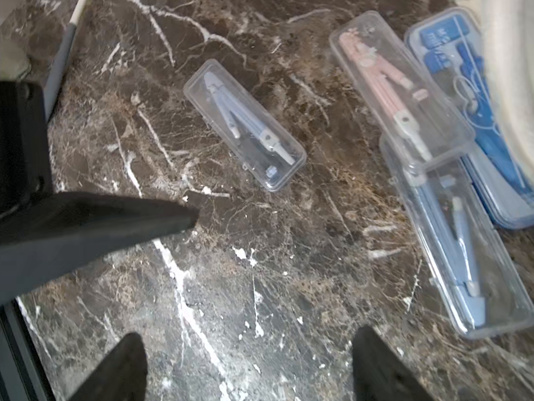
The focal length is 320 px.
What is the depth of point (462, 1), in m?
0.263
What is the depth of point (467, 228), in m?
0.217
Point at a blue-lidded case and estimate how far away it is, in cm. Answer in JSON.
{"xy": [443, 41], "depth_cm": 25.1}
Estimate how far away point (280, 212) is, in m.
0.274
